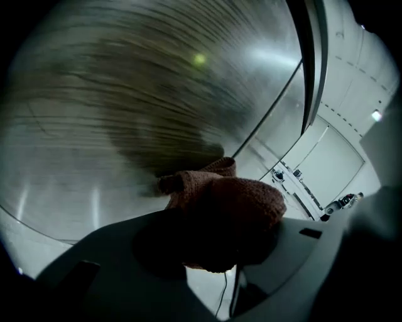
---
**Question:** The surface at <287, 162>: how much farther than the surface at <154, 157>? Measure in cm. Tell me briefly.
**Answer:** 256.4 centimeters more distance.

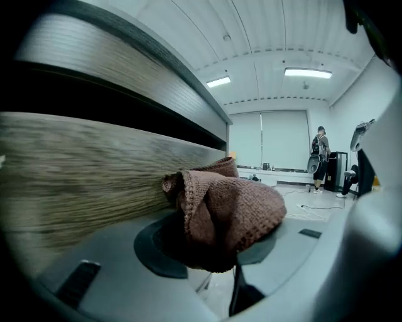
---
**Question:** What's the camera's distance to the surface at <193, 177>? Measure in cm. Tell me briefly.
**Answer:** Estimated at 8.0 centimeters.

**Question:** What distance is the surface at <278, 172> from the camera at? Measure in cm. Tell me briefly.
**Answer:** Estimated at 256.4 centimeters.

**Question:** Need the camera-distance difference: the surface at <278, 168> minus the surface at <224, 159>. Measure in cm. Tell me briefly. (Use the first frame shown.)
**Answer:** Roughly 265.2 centimeters farther from the camera.

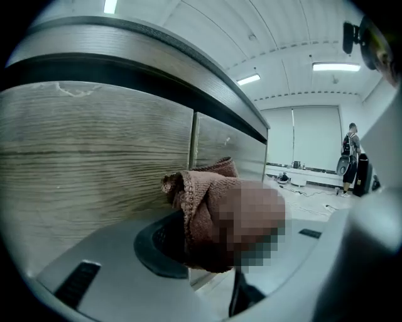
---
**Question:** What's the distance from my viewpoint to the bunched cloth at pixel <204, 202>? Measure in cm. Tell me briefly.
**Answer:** Depth: 8.5 centimeters.

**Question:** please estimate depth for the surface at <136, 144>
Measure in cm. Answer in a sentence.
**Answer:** I'd say 7.5 centimeters.

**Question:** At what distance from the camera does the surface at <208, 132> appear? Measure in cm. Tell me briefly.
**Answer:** Depth: 13.5 centimeters.

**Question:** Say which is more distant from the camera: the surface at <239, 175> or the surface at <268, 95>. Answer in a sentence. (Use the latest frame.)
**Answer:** The surface at <268, 95> is deeper.

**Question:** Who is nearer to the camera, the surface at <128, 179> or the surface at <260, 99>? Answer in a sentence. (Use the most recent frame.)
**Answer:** That's the surface at <128, 179>.

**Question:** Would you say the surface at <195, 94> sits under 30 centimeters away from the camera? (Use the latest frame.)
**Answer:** yep

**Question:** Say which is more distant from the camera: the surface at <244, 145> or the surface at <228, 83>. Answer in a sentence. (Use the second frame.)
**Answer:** The surface at <244, 145> is the farther one.

